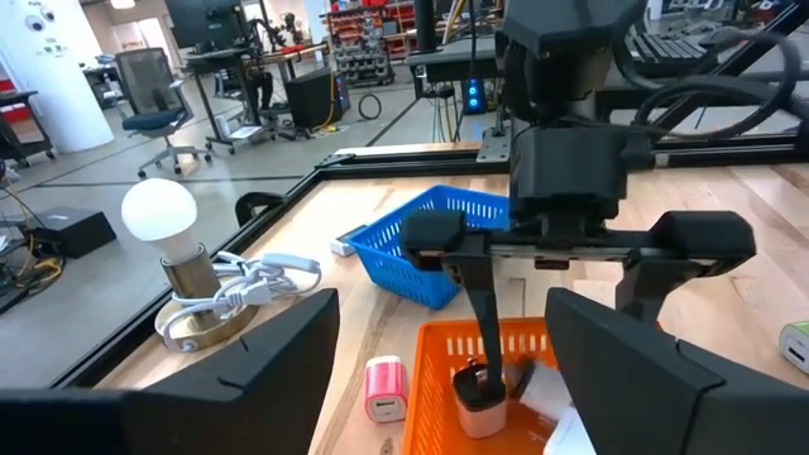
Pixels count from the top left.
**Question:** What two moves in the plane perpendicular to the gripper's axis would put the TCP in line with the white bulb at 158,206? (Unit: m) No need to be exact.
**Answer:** The gripper should go 0.22 meters to the left and 0.04 meters down.

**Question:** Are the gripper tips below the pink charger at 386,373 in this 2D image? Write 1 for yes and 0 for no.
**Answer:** 0.

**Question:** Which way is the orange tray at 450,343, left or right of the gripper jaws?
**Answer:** Right, as far as I can tell.

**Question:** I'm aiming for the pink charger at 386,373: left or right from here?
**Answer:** From what I can see, left.

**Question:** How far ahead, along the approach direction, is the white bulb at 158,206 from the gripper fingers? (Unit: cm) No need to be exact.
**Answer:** 24 centimeters ahead.

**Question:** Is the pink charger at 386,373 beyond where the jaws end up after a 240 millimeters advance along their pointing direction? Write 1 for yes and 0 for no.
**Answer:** 0

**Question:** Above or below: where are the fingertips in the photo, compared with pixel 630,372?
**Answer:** In the photo, the fingertips are above pixel 630,372.

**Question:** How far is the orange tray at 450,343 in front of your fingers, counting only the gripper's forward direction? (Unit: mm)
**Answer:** 138 millimeters from the fingertips.

